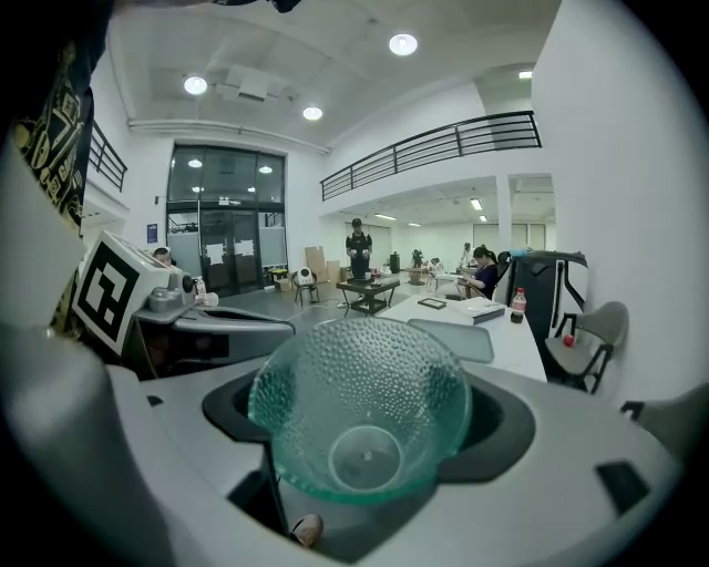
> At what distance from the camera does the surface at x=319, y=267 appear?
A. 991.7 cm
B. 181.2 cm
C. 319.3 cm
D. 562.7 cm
D
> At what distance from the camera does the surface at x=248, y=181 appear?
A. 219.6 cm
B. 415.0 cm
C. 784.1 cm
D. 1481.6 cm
B
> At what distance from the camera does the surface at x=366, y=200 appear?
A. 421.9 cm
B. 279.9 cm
A
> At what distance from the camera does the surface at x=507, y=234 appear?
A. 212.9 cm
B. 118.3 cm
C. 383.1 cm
A
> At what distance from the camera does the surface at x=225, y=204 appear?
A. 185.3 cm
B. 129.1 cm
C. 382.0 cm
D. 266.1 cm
C
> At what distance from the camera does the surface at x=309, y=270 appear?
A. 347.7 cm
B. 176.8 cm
A
